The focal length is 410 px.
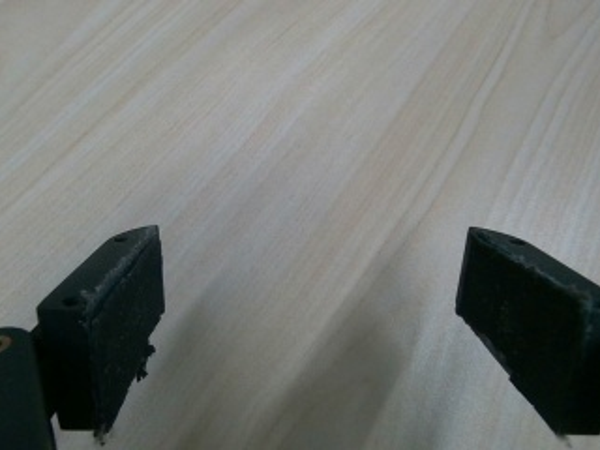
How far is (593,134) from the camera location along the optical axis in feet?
0.543

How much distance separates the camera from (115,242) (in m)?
0.080

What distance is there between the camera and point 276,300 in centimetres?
12.2

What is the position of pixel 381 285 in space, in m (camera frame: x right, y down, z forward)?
(0.025, 0.019, 0.128)

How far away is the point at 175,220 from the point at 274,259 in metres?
0.034

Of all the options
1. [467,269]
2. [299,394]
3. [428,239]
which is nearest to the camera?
[467,269]

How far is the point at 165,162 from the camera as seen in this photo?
0.136 meters

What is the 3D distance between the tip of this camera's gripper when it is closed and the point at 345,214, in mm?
28

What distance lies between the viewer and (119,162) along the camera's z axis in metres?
0.134

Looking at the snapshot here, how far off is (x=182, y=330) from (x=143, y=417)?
0.024 meters

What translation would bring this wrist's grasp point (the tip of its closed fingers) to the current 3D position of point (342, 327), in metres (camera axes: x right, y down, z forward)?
(0.009, 0.024, 0.008)

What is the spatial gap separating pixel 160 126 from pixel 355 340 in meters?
0.098

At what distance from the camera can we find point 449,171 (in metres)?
0.149

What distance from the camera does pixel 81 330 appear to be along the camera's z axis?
6.0 centimetres

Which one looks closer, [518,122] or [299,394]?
[299,394]

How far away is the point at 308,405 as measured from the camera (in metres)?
0.111

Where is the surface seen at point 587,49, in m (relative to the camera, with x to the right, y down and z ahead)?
(0.126, -0.077, 0.186)

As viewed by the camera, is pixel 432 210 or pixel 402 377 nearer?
pixel 402 377

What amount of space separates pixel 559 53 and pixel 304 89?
116 mm

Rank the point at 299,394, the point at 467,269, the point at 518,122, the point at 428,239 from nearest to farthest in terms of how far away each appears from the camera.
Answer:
the point at 467,269 → the point at 299,394 → the point at 428,239 → the point at 518,122

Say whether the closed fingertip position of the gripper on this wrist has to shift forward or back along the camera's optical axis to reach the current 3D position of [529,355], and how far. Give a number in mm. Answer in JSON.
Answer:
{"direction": "back", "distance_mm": 38}

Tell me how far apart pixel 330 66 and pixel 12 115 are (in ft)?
0.392

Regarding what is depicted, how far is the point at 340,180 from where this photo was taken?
14.2cm

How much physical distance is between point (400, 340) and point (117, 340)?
8.3cm

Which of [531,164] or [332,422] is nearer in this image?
[332,422]

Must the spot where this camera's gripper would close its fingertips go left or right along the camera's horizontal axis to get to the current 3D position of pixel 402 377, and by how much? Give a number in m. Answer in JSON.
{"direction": "right", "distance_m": 0.026}

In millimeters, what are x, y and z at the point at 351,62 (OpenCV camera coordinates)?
(21, -66, 165)
